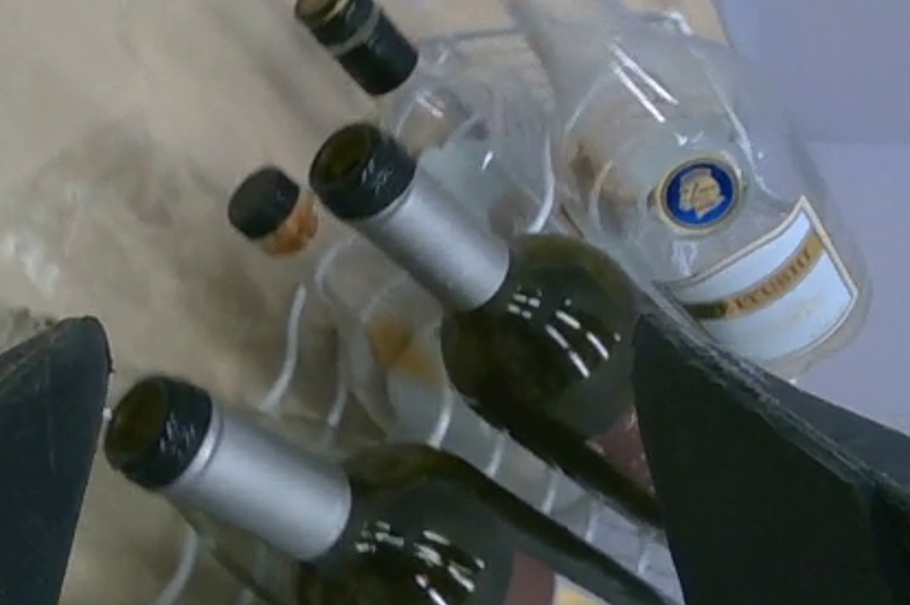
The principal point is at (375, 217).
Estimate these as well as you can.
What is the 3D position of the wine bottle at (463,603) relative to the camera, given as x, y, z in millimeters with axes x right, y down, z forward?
(26, 114, 280)
